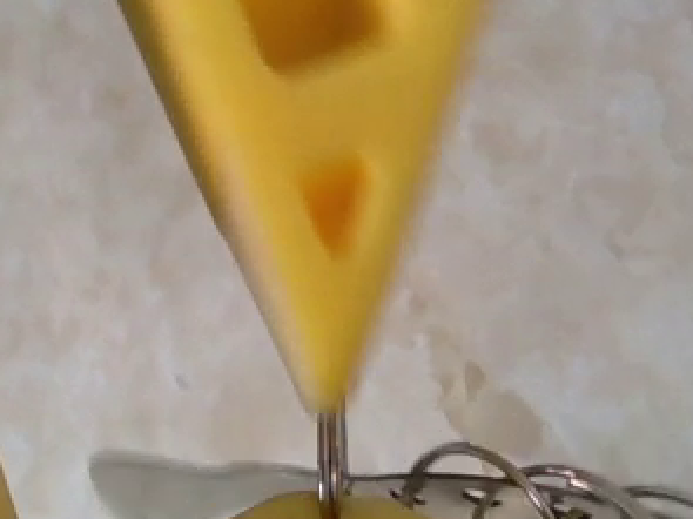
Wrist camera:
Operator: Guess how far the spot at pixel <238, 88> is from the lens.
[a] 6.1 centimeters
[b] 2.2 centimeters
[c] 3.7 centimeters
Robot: [a] 6.1 centimeters
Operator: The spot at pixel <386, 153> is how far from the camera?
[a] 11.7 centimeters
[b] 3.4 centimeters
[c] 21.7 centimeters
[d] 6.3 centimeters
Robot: [d] 6.3 centimeters
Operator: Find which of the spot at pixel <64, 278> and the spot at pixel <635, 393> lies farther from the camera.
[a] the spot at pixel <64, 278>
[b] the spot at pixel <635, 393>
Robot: [a] the spot at pixel <64, 278>
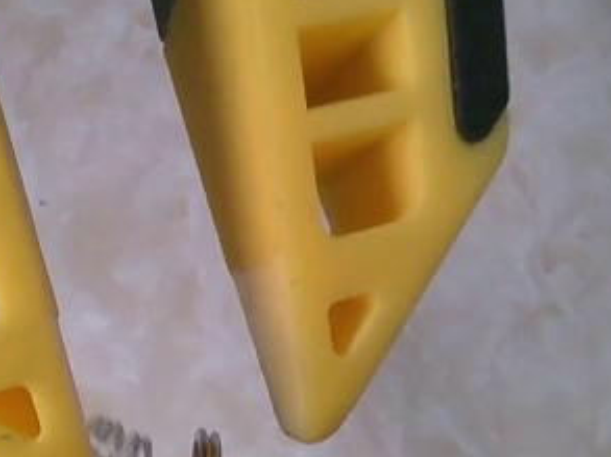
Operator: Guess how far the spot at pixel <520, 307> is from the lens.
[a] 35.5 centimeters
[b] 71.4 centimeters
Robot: [a] 35.5 centimeters
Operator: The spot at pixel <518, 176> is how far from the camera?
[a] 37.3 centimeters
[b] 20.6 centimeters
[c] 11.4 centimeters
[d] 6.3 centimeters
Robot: [a] 37.3 centimeters
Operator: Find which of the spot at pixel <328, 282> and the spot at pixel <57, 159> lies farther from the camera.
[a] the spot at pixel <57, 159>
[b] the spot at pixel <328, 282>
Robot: [a] the spot at pixel <57, 159>
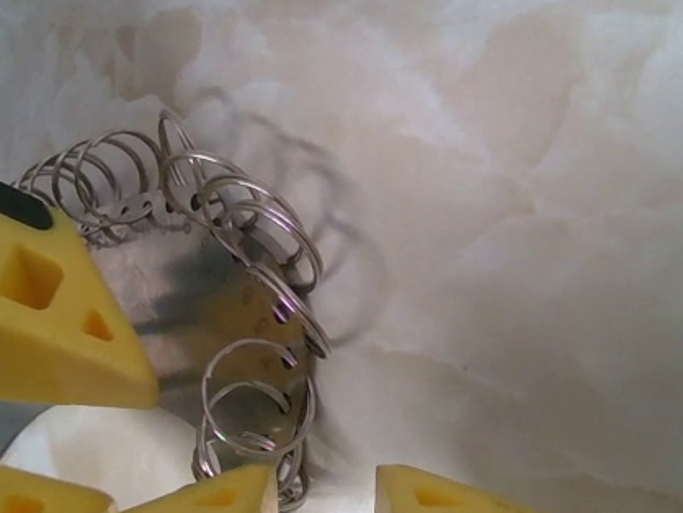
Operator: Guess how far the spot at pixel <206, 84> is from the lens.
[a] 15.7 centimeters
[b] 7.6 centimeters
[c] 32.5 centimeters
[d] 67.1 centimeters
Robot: [a] 15.7 centimeters
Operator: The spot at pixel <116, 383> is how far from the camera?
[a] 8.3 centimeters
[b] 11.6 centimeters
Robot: [b] 11.6 centimeters
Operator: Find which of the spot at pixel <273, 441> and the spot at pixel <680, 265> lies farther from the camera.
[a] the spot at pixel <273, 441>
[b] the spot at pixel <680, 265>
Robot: [a] the spot at pixel <273, 441>
